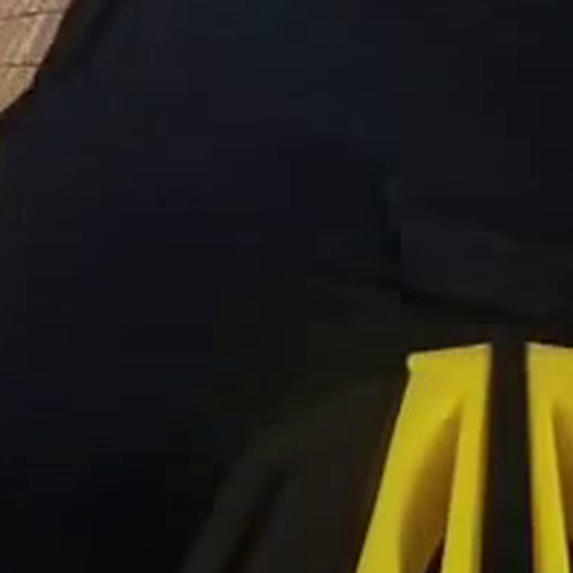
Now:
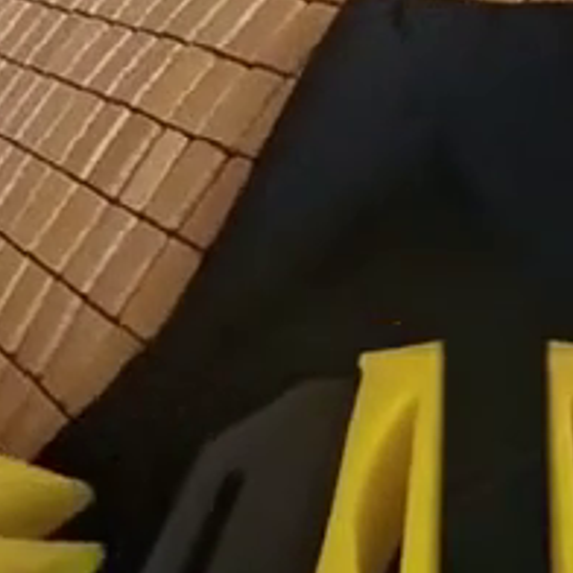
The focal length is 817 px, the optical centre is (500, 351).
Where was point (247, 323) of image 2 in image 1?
[81, 104]
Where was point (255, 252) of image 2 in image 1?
[87, 65]
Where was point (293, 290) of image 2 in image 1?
[106, 76]
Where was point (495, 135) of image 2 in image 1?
out of view
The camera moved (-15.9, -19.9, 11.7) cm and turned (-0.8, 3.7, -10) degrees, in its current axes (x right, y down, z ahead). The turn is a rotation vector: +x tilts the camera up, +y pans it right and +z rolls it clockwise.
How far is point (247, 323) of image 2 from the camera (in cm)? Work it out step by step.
Match in image 1: (81, 104)
Lens distortion: too large to triangulate
Depth ≈ 33.5 cm
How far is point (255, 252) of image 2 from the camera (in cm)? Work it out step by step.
Match in image 1: (87, 65)
Lens distortion: too large to triangulate
Depth ≈ 34.4 cm
